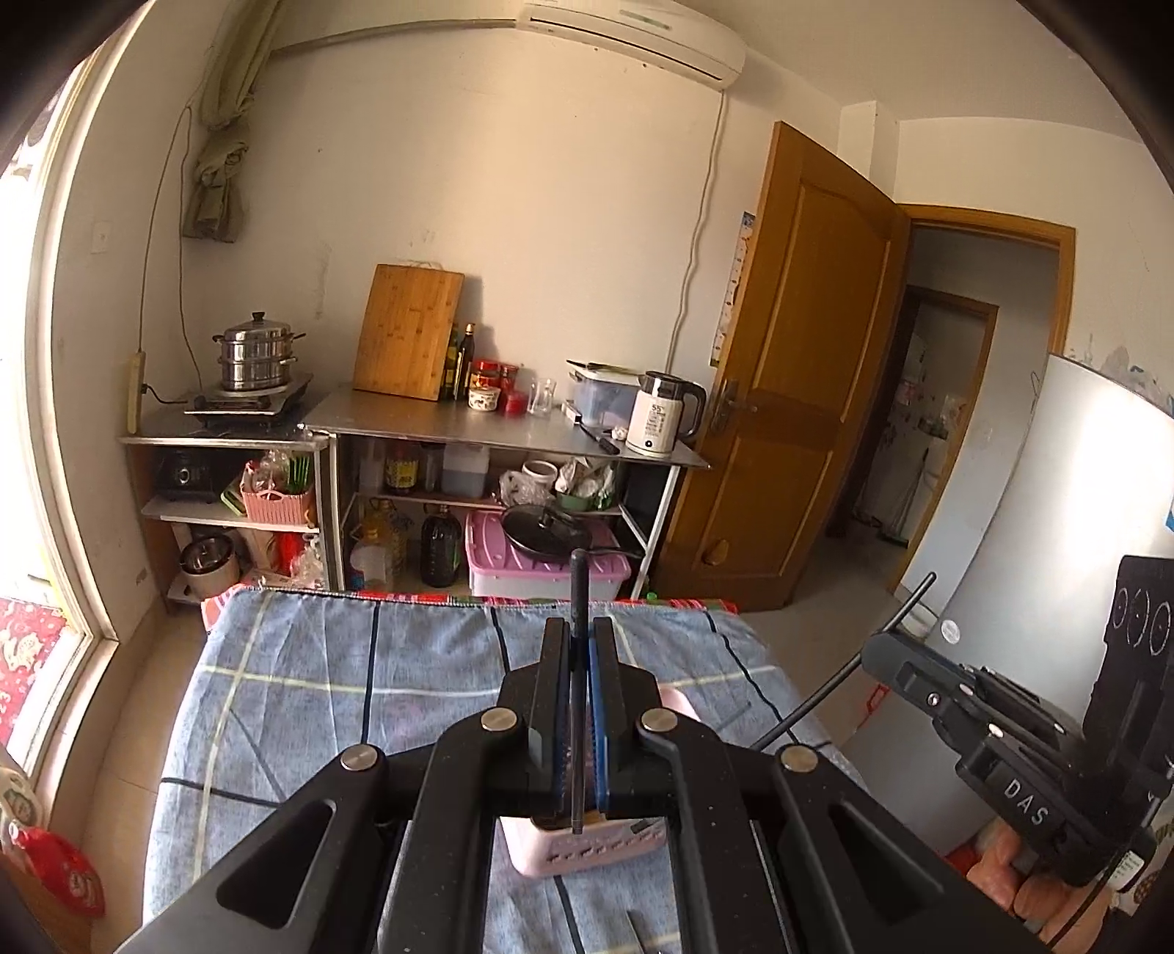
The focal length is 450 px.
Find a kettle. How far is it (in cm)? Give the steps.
Location: (658, 412)
Opposite edges: (658, 457), (675, 376)
Span in the image = √((675 − 658)² + (457 − 376)²) = 83 px
Physical span ≈ 24.7 cm
Distance from the camera = focal length × physical span / span in the image = 450 × 24.7 / 83 = 133.9 cm
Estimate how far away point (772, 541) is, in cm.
182.0
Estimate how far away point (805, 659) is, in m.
1.762
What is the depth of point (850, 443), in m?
1.683
